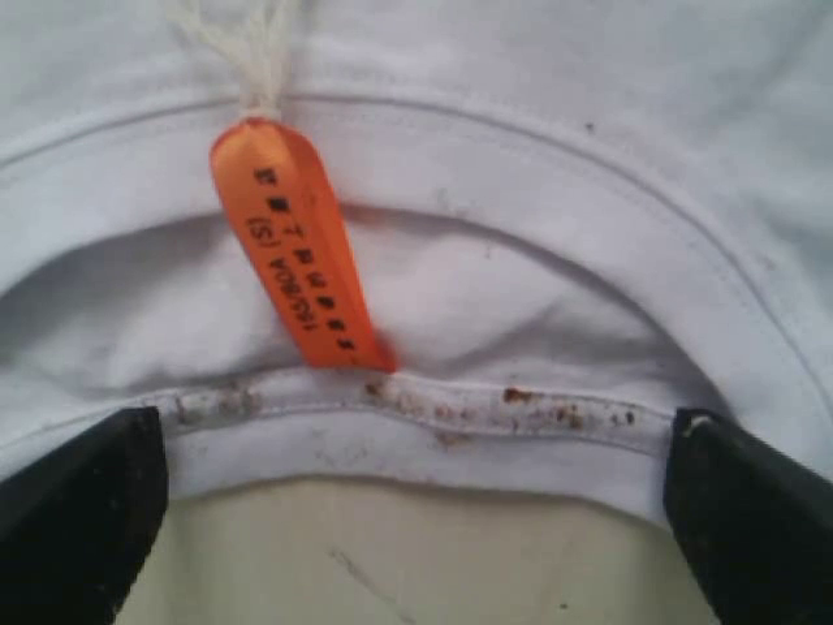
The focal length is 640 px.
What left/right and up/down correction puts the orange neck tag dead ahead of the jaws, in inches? To point right at the orange neck tag, I need to shift 0.9 inches left and 1.6 inches up.
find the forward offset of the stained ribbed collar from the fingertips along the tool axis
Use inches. In the gripper's forward direction, the gap from the tips to the stained ribbed collar measures 0.4 inches.
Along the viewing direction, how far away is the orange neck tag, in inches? The orange neck tag is at a depth of 4.2 inches.
